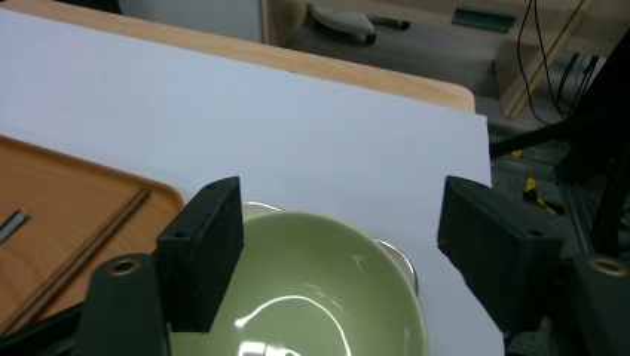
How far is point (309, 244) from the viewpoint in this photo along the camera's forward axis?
190mm

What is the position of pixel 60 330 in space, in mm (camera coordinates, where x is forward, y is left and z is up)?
(61, 48, -29)

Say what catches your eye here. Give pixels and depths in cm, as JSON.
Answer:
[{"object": "bowl", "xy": [312, 295], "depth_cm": 20.4}]

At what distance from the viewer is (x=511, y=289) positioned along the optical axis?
70 mm

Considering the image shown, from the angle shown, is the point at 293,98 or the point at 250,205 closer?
the point at 250,205

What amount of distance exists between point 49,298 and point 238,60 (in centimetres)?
35.9

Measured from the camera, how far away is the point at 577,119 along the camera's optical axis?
101.4 centimetres

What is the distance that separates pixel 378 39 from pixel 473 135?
1680 mm

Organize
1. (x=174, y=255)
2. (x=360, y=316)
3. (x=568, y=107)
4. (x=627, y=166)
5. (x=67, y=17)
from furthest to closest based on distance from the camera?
(x=568, y=107) → (x=627, y=166) → (x=67, y=17) → (x=360, y=316) → (x=174, y=255)

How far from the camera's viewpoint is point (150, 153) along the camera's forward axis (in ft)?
0.99

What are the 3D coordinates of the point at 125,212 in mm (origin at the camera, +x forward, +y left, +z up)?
(246, 144, -26)

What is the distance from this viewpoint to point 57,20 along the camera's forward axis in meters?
0.51

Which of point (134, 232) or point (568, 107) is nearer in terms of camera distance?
point (134, 232)

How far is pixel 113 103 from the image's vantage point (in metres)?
0.35

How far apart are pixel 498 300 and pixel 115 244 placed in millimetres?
245

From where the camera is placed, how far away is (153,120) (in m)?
0.33

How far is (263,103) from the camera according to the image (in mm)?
364

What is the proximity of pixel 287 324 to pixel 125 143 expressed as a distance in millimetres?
235
